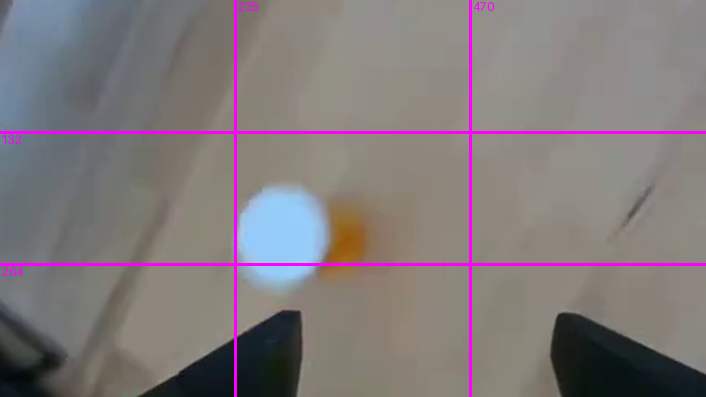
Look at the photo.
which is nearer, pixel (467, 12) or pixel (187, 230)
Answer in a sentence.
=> Looking at pixel (467, 12) and pixel (187, 230), the camera sits closer to pixel (467, 12).
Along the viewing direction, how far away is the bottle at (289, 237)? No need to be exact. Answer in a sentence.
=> Measured from the camera, the bottle at (289, 237) is 24 cm away.
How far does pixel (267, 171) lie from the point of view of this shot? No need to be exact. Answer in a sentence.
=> From the look of it, pixel (267, 171) is 32 cm from the camera.
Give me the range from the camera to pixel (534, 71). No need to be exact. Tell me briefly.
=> In camera coordinates, pixel (534, 71) has a depth of 27 cm.
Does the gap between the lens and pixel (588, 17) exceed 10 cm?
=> yes
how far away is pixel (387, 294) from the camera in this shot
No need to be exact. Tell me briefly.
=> The z-distance from the camera to pixel (387, 294) is 29 cm.
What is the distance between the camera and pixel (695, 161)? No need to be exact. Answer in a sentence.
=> The estimated depth of pixel (695, 161) from the camera is 25 cm.
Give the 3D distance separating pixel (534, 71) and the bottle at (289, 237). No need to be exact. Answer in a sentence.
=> The distance from pixel (534, 71) to the bottle at (289, 237) is 15 cm.
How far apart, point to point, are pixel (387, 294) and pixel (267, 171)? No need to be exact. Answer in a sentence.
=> In the real scene, pixel (387, 294) and pixel (267, 171) are separated by 10 cm, point to point.
